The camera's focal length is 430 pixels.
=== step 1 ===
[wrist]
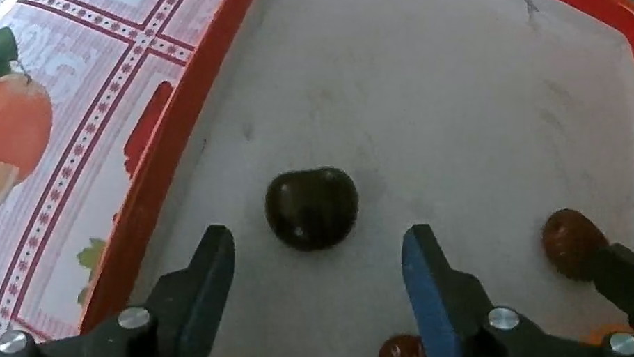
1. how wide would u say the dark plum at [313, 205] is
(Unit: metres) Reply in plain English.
0.028 m, roughly.
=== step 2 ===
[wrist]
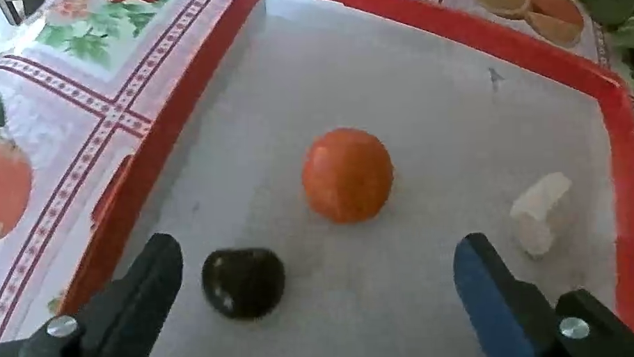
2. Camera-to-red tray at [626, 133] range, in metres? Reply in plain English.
Maybe 0.170 m.
